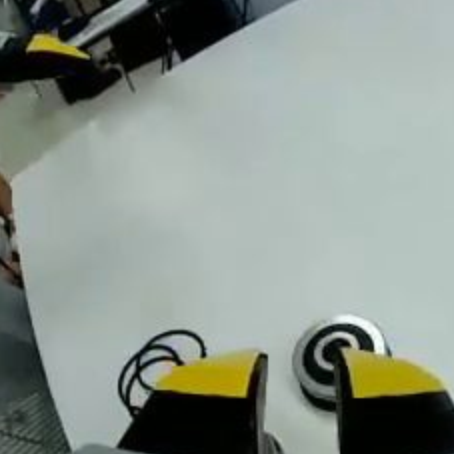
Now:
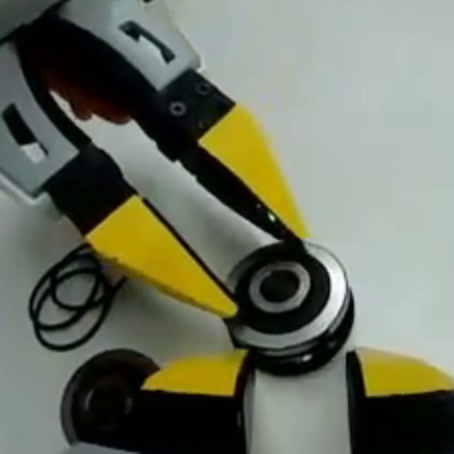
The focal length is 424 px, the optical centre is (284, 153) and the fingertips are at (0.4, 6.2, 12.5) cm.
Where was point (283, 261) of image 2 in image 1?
[335, 332]
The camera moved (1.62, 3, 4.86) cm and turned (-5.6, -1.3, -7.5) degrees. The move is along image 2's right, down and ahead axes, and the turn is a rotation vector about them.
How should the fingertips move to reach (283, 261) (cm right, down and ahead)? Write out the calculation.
Match in image 1: (335, 332)
Lens distortion: noticeable, but triangulation still works here
With the camera's turn undone = (335, 332) rotated by (5.6, 1.3, 7.5) degrees = (322, 291)
Parallax in x = 322 - 283 = 39 px
Pixels from centre = 322 - 284 = 38 px
Depth = (focal length * move right - pixels from centre * move ahead) / parallax = (424 * 1.62 - 38 * 4.86) / 39 = (686.88 - 184.68) / 39 = 502.2 / 39 = 12.9 cm
Right of the camera = (x - centre x) * depth / focal length = (283 - 284) * 12.9 / 424 = 0.0 cm
Down from the camera = (y - centre y) * depth / focal length = (261 - 153) * 12.9 / 424 = 3.3 cm
From the fingertips = (right, down, depth) - fingertips = (0.0, 3.3, 12.9) - (0.4, 6.2, 12.5) = (-0.4, -2.9, 0.4) cm
If I closed now, would that point be between the fingertips? no
